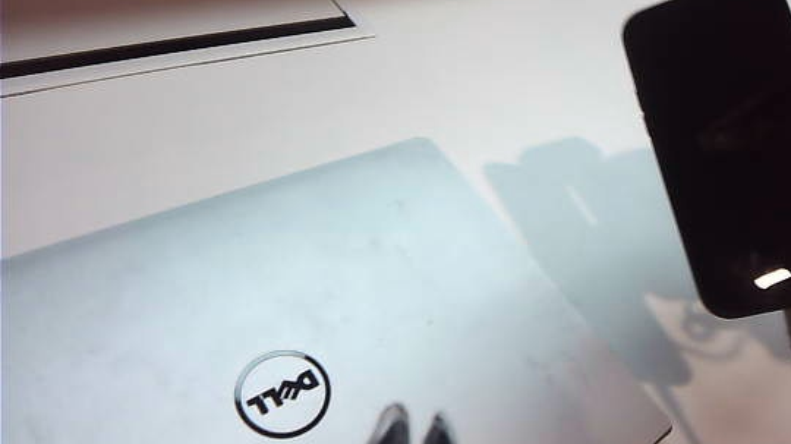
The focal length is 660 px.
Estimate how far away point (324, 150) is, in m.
0.43
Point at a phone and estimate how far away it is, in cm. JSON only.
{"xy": [772, 229], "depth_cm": 31.6}
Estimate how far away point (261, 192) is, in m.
0.36
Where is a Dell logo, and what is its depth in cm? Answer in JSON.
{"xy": [281, 390], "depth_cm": 29.0}
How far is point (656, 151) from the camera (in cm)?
34.0
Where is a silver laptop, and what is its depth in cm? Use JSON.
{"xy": [207, 353], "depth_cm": 29.1}
